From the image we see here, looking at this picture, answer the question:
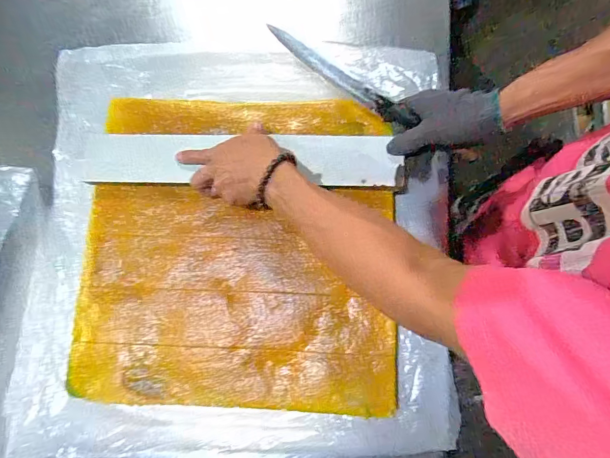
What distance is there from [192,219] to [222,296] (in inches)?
4.60

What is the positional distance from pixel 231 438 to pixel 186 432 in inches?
2.38

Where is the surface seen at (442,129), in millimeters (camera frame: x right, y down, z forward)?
(175, -126, 457)

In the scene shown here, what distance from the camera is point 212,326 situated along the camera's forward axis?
476 millimetres

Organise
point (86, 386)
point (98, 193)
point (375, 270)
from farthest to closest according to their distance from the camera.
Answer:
point (98, 193)
point (86, 386)
point (375, 270)

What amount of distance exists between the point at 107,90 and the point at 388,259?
0.540 meters

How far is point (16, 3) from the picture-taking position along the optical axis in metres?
0.627

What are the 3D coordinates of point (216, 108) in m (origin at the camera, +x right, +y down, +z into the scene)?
(-0.134, -0.183, 0.546)

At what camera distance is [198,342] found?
1.550 ft

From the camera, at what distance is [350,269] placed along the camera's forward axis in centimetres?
32.4

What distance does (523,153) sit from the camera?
0.472 m

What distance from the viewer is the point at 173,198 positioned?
51.0cm

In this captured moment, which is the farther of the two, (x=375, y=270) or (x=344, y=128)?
(x=344, y=128)

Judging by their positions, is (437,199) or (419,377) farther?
(437,199)

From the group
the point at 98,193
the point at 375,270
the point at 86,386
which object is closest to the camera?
the point at 375,270

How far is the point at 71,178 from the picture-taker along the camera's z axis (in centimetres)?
54.9

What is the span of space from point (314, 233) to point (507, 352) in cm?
18.0

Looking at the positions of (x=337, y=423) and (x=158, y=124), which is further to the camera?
(x=158, y=124)

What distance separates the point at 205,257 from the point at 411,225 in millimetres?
303

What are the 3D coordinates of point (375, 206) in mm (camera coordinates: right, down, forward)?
(98, -32, 500)

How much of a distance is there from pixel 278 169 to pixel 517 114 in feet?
0.935

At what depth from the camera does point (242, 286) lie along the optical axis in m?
0.486

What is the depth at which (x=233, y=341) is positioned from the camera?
0.470 m
